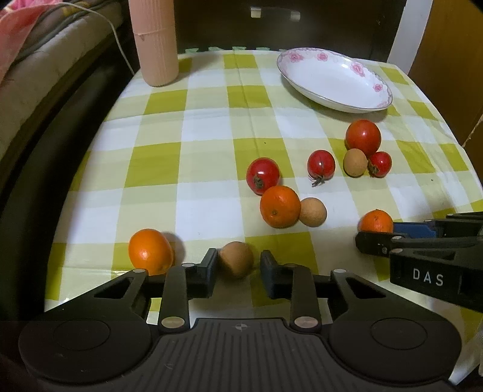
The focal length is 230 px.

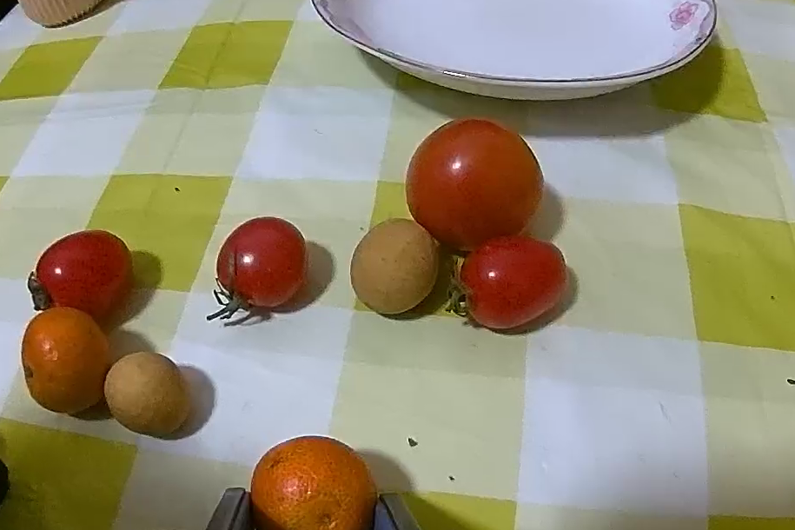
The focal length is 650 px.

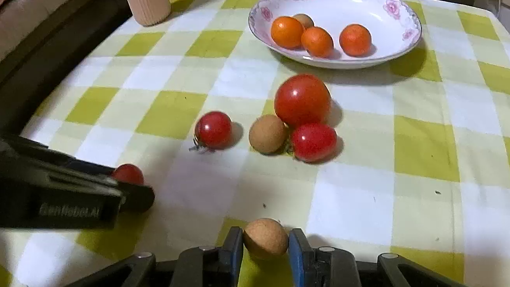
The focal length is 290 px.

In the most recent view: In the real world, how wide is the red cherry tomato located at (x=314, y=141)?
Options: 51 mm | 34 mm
34 mm
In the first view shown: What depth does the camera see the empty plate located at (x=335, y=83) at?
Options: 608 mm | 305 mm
305 mm
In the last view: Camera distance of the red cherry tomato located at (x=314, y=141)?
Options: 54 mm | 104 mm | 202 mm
202 mm
